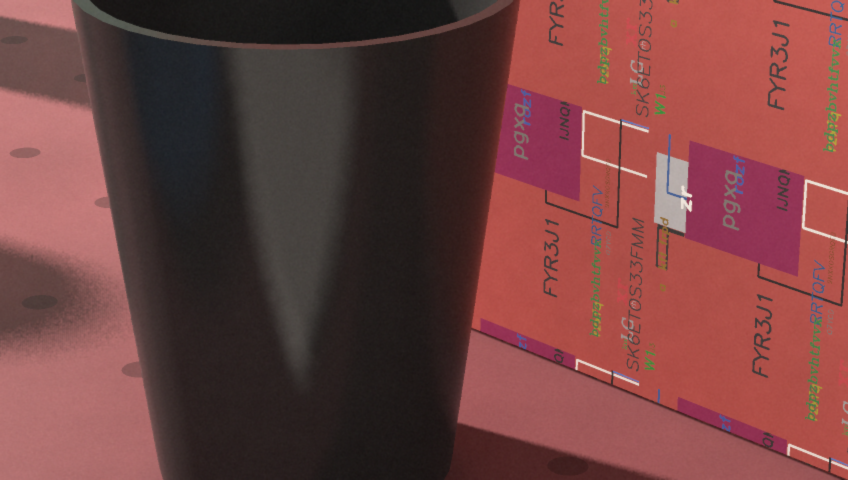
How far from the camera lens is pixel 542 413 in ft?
1.816

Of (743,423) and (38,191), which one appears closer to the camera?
(743,423)

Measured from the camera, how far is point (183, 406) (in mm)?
500

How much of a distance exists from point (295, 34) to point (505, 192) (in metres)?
0.068

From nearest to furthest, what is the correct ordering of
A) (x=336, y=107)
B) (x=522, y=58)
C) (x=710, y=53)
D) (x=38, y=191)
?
(x=336, y=107) → (x=710, y=53) → (x=522, y=58) → (x=38, y=191)

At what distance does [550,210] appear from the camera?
56.4 cm

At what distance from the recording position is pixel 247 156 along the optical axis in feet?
1.517

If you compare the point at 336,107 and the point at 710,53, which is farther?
the point at 710,53

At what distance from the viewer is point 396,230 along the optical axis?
1.561 feet

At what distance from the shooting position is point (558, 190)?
0.561 meters

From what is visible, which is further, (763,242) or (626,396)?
(626,396)

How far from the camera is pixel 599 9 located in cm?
53.7

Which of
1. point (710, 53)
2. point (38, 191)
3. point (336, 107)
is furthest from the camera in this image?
point (38, 191)

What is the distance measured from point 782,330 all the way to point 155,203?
5.49 inches

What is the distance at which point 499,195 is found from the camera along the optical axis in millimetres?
575

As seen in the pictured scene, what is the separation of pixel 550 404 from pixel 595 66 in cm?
7.8

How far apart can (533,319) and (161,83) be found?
0.147m

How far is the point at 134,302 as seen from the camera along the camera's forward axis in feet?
1.648

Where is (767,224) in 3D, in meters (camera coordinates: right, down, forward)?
(0.073, -0.003, 0.519)

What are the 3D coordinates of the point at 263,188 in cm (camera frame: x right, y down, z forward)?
(-3.0, -1.0, 46.5)

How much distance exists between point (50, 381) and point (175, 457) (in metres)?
0.069

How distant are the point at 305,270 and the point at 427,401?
4.6cm

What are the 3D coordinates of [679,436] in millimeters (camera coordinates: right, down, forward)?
(57, 43, 543)
